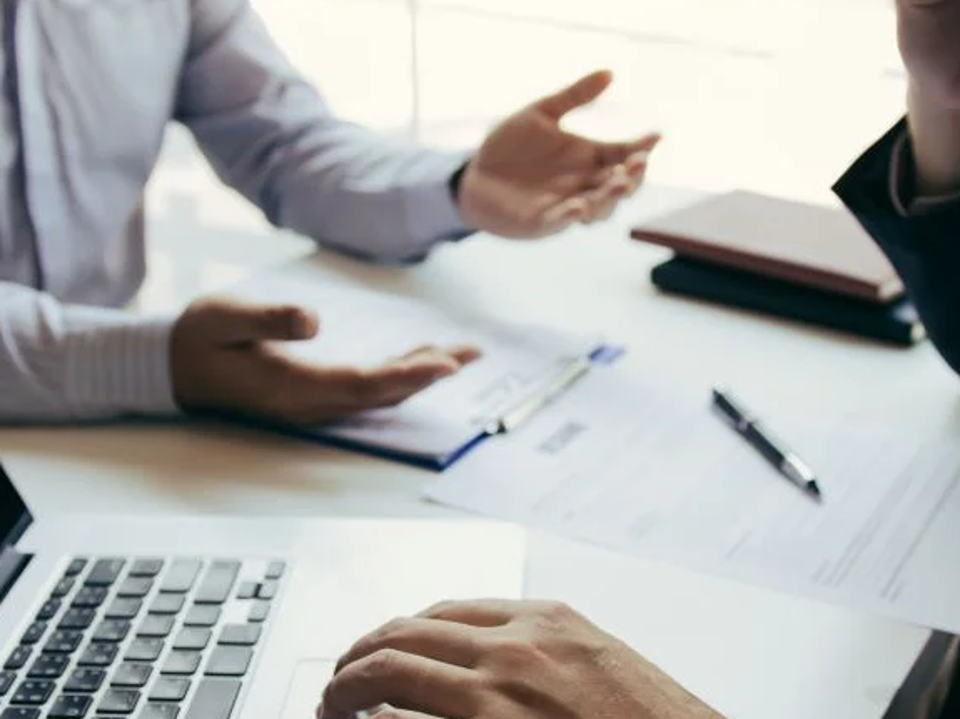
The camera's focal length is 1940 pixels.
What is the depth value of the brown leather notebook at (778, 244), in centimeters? 133.4cm.
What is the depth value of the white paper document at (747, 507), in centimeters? 105.7cm.
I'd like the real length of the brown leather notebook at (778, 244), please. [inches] 7.3in.
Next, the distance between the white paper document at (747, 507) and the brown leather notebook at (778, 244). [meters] 0.322m.
